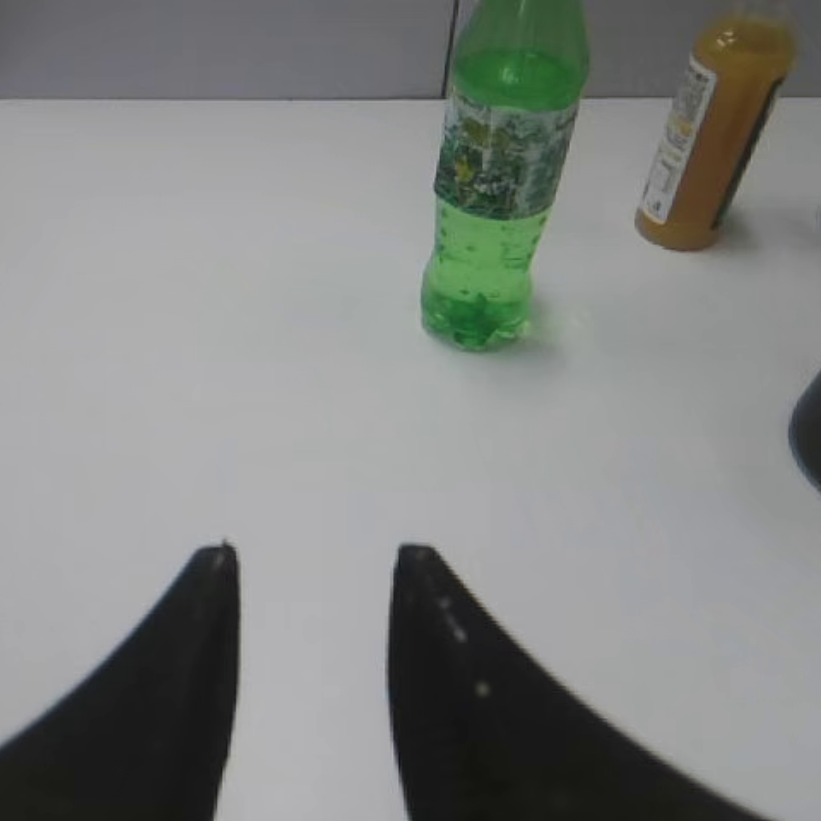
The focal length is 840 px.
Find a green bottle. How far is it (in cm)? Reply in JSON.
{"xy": [522, 50], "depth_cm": 37.5}
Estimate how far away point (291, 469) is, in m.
0.440
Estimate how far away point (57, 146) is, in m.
0.640
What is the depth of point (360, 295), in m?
0.539
